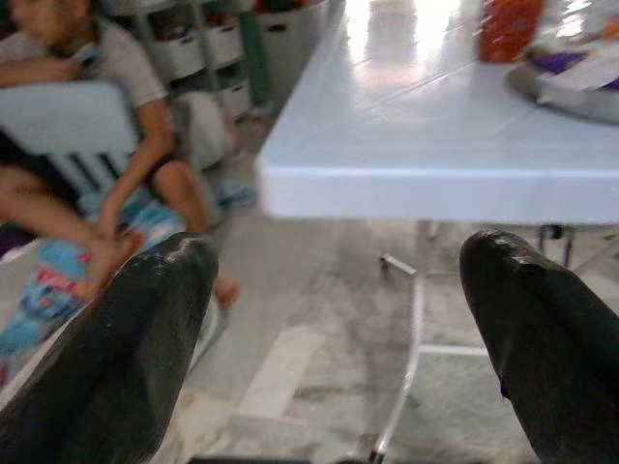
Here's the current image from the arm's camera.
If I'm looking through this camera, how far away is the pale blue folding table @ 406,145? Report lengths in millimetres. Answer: The depth is 289mm.
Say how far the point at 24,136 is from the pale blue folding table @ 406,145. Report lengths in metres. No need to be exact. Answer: approx 1.03m
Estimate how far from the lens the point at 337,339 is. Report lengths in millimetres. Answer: Maybe 1004mm.
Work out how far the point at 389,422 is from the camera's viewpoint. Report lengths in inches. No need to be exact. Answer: The depth is 33in.
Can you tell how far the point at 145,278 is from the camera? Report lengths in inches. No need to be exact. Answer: I'd estimate 3in.
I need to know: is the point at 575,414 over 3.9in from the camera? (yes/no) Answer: No.
